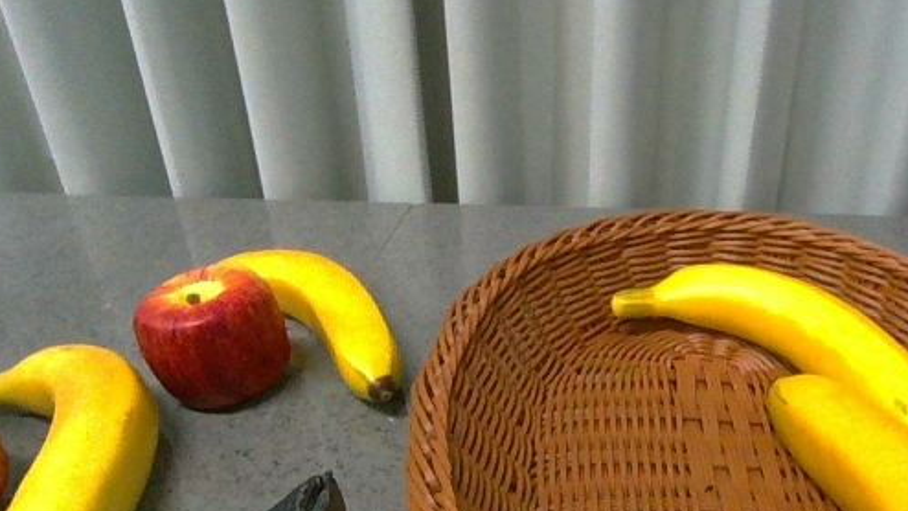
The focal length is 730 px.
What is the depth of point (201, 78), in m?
0.606
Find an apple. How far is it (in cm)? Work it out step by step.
Location: (212, 326)
Endpoints: (185, 273), (242, 401)
Span in pixels = sqrt((242 - 185)**2 + (401 - 273)**2) = 140 px
Real span ~ 7.2 cm
Distance = focal length * real span / span in pixels = 730 * 7.2 / 140 = 37.5 cm
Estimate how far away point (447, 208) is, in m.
0.619
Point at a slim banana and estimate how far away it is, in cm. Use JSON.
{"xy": [804, 324], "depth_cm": 36.2}
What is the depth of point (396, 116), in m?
0.604
